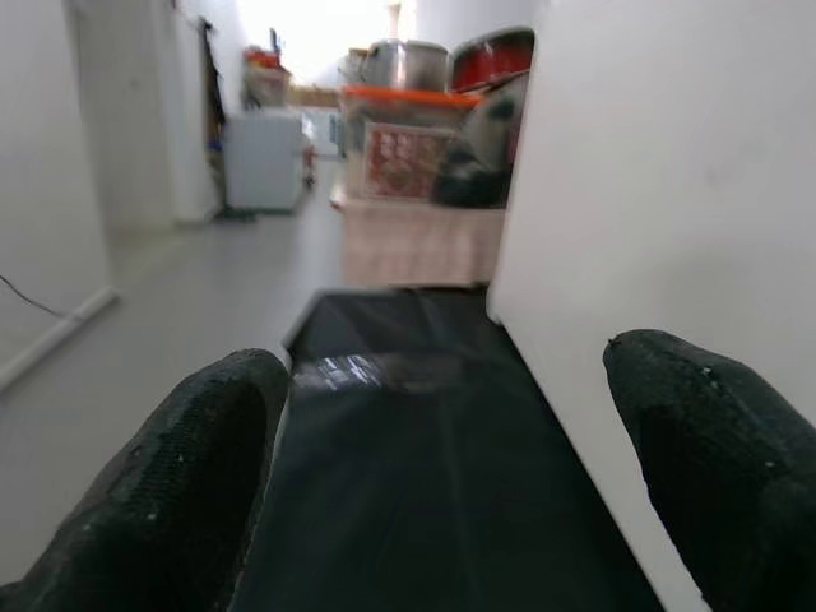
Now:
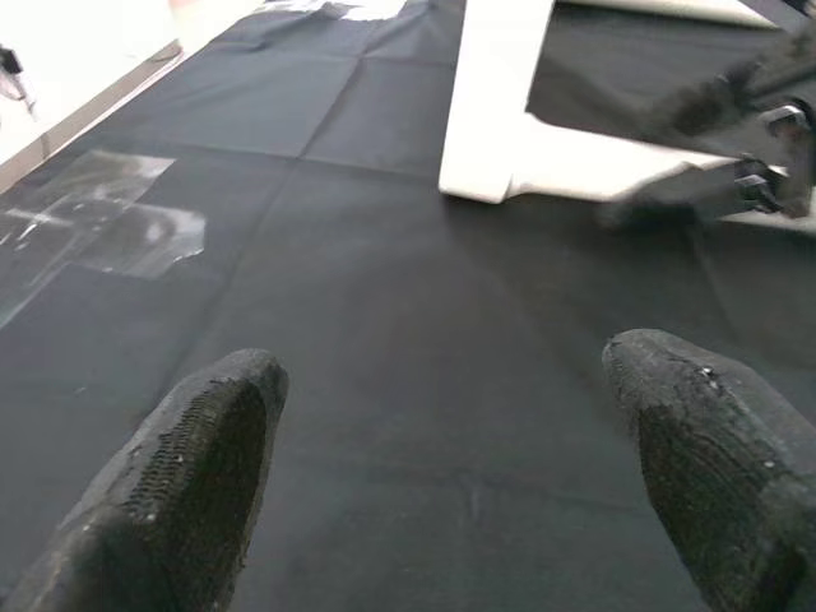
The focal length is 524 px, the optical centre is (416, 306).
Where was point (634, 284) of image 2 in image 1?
out of view
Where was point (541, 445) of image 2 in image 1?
out of view
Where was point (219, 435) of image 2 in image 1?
on the gripper
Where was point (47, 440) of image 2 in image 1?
out of view
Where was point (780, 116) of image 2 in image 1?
out of view
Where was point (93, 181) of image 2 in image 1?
out of view
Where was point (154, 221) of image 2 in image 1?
out of view
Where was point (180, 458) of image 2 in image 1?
on the gripper
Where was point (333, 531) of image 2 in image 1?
out of view
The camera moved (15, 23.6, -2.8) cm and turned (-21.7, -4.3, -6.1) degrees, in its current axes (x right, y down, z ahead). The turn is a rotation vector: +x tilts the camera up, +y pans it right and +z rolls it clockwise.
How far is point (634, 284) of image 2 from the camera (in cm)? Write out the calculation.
In image 1: out of view, so can't triangulate
Depth ≈ 31.7 cm
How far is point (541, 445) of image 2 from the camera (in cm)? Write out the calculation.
In image 1: out of view, so can't triangulate
Depth ≈ 24.0 cm
